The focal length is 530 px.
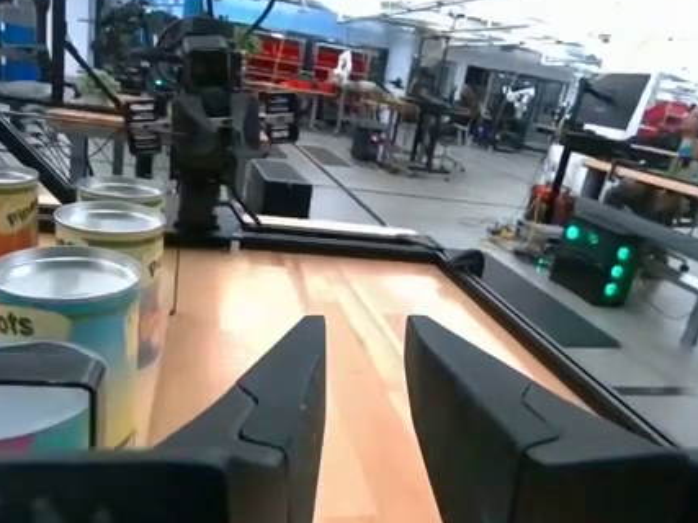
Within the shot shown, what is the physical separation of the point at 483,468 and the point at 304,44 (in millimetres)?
5509

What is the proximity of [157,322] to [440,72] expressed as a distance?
5.490m

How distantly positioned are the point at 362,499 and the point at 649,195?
3.682 metres

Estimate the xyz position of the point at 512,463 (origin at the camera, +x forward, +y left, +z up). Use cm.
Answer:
(6.2, -1.9, -2.3)

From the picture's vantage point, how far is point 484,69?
5.345 meters

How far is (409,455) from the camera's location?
39.0 centimetres

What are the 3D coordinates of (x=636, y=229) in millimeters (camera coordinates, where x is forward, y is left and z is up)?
(3249, -1733, 193)

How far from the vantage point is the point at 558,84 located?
5.235 m

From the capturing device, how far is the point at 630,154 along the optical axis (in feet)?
10.706

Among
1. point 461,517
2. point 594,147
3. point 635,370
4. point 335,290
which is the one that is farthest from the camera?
point 594,147

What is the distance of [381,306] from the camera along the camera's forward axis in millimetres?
644

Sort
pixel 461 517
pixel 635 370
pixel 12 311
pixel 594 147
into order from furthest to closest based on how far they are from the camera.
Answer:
pixel 594 147, pixel 635 370, pixel 12 311, pixel 461 517

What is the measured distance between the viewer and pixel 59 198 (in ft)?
2.277

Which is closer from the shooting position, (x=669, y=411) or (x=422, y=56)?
(x=669, y=411)

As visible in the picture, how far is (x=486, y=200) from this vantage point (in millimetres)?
4632

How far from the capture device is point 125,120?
534 mm

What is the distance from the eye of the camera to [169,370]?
1.438ft

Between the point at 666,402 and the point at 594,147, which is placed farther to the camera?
the point at 594,147

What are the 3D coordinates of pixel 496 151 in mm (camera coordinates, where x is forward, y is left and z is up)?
(5585, -1533, 1157)

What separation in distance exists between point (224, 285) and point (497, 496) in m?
0.581

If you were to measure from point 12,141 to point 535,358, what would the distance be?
27.34 inches

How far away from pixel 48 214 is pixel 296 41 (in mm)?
4886
